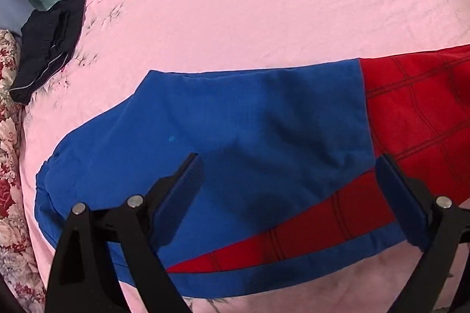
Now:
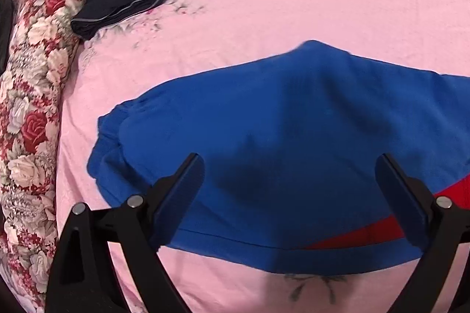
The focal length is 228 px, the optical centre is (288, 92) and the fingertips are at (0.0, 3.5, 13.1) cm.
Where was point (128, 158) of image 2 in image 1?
[55, 205]
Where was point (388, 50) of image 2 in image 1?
[246, 53]
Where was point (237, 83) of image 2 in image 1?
[110, 125]
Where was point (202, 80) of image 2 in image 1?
[86, 128]
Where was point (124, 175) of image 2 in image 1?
[54, 220]
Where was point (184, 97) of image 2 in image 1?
[82, 145]
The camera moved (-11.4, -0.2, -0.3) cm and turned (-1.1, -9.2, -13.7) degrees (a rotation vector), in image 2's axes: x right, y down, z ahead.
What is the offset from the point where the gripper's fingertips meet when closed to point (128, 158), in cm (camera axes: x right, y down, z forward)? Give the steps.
Match in image 1: (55, 205)
Lens distortion: too large to triangulate
Estimated depth ≈ 17.3 cm
Right of the camera ≈ -15.5 cm
Down from the camera ≈ 6.4 cm
From the fingertips = (right, down, depth) - fingertips = (-15.5, 6.4, 17.3) - (0.0, 3.5, 13.1) = (-15.5, 2.9, 4.2) cm
Would the fingertips close on that exact spot? no
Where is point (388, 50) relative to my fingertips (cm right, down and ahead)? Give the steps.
Match in image 1: (246, 53)
Lens distortion: too large to triangulate
Estimated depth ≈ 24.4 cm
Right of the camera ≈ 11.6 cm
Down from the camera ≈ -4.9 cm
From the fingertips = (right, down, depth) - fingertips = (11.6, -4.9, 24.4) - (0.0, 3.5, 13.1) = (11.6, -8.4, 11.3) cm
Would the fingertips close on that exact spot? no
